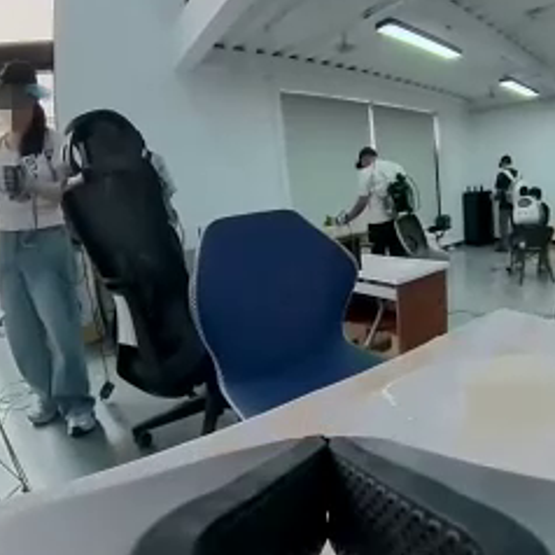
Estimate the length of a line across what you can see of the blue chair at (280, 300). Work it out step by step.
Actual size ≈ 42.1 cm
Edges: (201, 330), (354, 273)
Size in pixels = √((354 - 201)² + (330 - 273)²) = 163 px
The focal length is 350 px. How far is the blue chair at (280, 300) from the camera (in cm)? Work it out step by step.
Distance from the camera = focal length × actual size / size in pixels = 350 × 42.1 / 163 = 90.4 cm
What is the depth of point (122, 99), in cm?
287.5
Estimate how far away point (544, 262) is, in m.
3.88
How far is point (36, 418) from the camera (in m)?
1.31
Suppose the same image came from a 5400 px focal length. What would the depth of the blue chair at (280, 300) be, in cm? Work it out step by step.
Distance from the camera = focal length × actual size / size in pixels = 5400 × 42.1 / 163 = 1394.7 cm
